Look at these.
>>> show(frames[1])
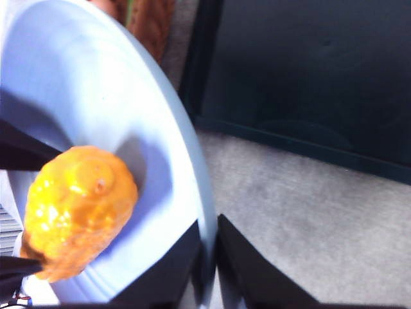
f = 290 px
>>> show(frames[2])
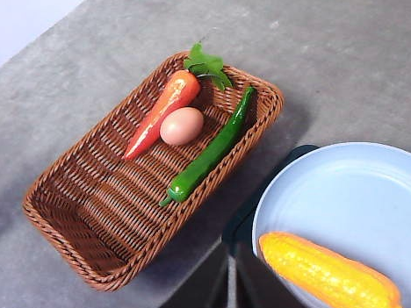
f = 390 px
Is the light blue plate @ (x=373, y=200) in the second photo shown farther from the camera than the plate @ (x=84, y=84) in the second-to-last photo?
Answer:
yes
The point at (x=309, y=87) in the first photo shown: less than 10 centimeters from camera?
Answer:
no
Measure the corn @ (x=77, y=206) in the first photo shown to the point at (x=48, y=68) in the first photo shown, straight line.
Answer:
8.9 centimeters
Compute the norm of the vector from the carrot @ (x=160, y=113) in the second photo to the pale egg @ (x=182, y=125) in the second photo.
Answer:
3.9 centimeters
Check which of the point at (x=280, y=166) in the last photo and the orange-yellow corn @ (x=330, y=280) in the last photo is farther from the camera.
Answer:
the point at (x=280, y=166) in the last photo
